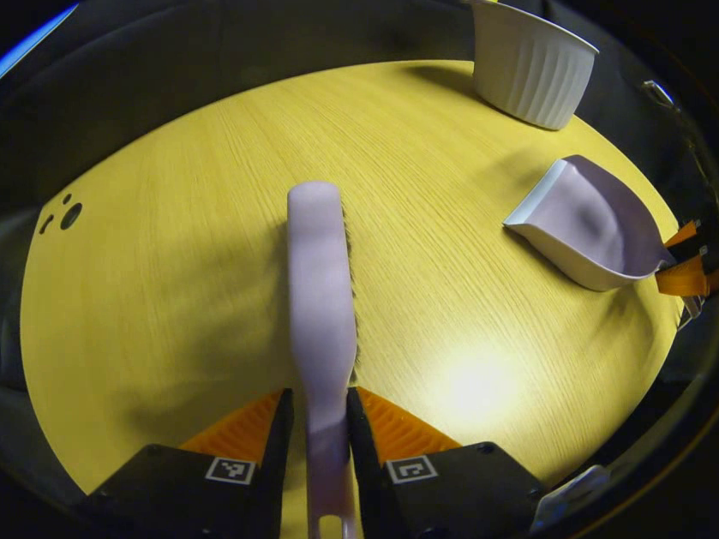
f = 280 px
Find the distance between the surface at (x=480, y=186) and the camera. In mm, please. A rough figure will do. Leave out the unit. 243
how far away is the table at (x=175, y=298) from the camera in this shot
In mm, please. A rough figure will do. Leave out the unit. 192
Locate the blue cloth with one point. Not in view
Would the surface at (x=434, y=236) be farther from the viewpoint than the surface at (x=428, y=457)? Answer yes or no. Yes
